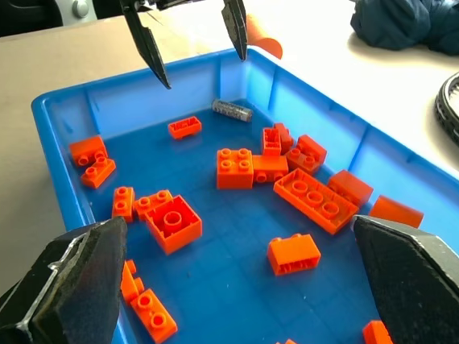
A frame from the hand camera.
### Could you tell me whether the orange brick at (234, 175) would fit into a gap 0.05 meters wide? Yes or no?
yes

